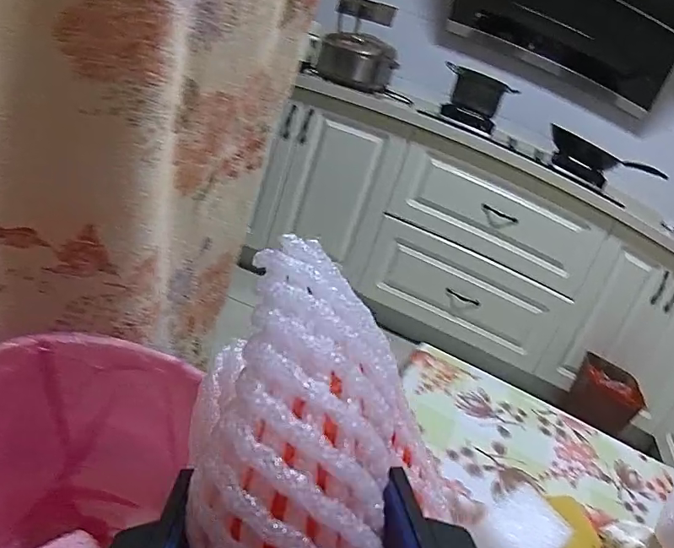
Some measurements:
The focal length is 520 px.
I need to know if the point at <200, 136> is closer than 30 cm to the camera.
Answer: Nope
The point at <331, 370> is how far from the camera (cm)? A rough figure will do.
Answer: Roughly 11 cm
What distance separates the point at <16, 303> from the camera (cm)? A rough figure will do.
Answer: Roughly 32 cm
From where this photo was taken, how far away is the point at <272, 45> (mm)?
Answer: Roughly 533 mm
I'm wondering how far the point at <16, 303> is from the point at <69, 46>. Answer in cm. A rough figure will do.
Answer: Roughly 18 cm
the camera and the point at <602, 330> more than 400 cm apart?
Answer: Nope
